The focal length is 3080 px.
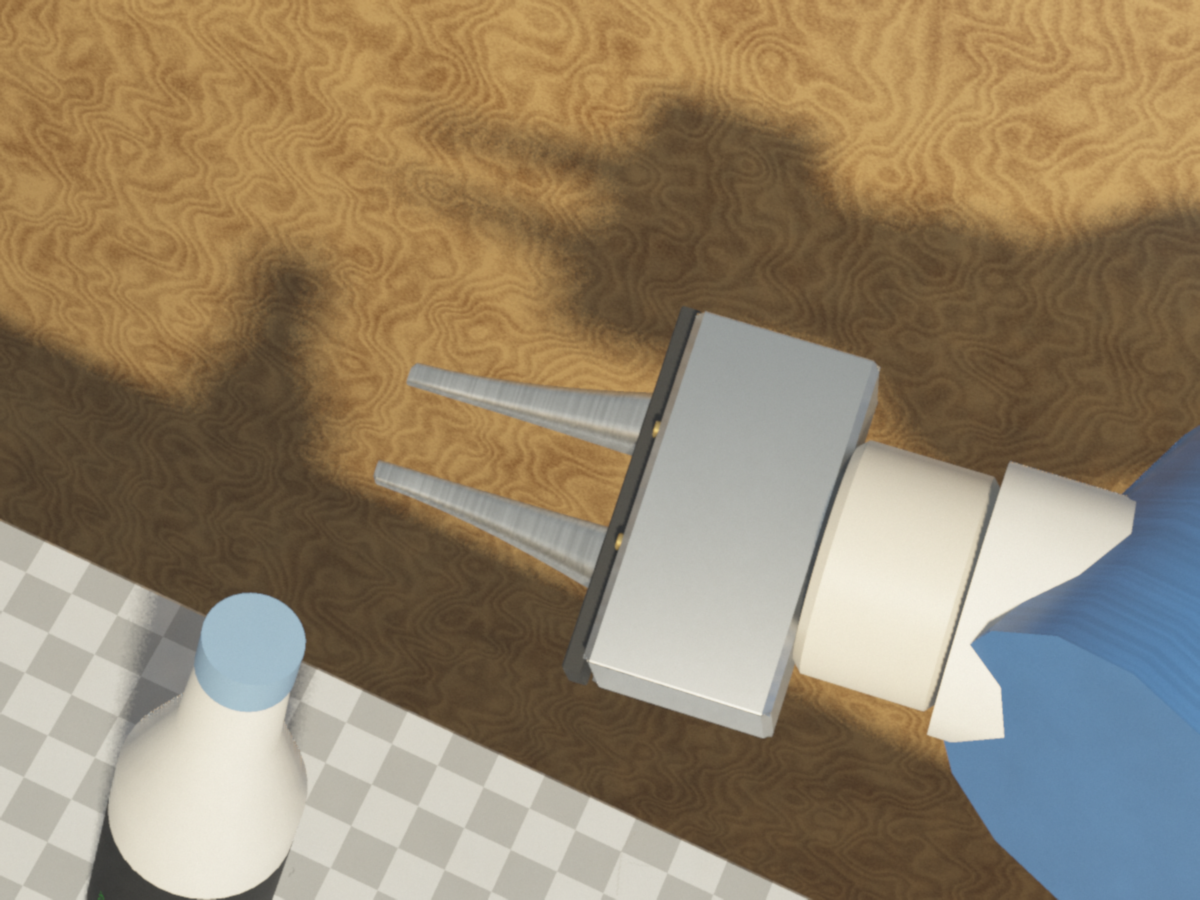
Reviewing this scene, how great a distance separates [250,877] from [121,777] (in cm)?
5.1

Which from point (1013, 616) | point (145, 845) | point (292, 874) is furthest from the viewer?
point (292, 874)

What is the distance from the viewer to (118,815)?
37.65 inches

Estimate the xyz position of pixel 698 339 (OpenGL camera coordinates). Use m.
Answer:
(0.028, 0.031, -0.873)

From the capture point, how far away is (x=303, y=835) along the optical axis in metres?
1.111

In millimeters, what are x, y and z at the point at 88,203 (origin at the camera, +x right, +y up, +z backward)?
(-222, 107, -1341)

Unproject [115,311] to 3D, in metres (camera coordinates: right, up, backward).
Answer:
(-0.219, 0.063, -1.397)

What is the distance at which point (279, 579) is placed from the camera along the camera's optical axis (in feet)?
4.994

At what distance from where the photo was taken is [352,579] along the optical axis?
58.95 inches

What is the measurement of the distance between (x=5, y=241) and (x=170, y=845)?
0.512 meters

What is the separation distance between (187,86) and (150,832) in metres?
0.410

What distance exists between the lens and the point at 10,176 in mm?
1347

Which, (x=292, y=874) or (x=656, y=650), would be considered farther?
(x=292, y=874)

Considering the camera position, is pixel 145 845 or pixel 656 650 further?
pixel 145 845

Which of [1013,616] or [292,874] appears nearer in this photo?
[1013,616]

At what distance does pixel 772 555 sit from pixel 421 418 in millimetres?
534

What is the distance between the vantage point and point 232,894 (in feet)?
3.174

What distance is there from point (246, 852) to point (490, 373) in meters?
0.417

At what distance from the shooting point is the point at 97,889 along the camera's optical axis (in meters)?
1.007

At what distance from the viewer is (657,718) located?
1.492m

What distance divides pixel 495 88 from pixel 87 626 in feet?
0.845

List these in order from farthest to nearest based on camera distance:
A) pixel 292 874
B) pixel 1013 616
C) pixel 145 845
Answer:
pixel 292 874
pixel 145 845
pixel 1013 616

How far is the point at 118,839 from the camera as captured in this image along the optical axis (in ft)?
3.164
